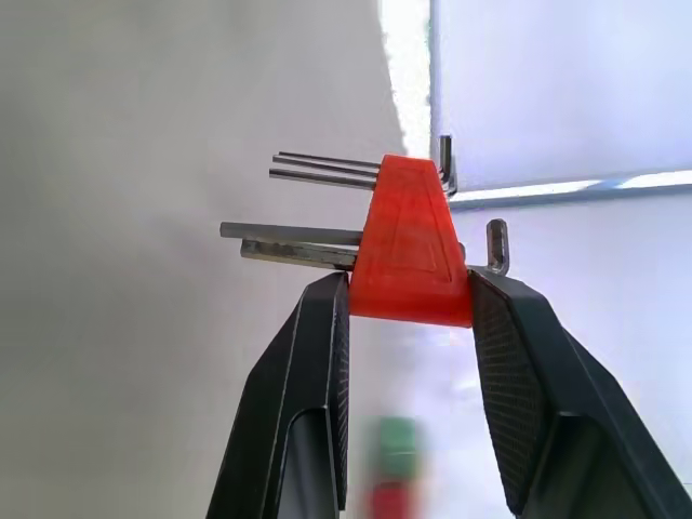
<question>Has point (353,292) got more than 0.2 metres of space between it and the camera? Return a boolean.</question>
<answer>False</answer>
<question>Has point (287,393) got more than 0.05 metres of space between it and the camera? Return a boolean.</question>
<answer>True</answer>
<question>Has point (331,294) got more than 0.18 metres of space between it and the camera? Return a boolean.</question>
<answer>False</answer>
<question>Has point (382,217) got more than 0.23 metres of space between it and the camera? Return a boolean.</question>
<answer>False</answer>
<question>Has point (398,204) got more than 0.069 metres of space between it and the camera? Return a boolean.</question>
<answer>True</answer>
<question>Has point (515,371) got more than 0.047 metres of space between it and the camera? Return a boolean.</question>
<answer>True</answer>
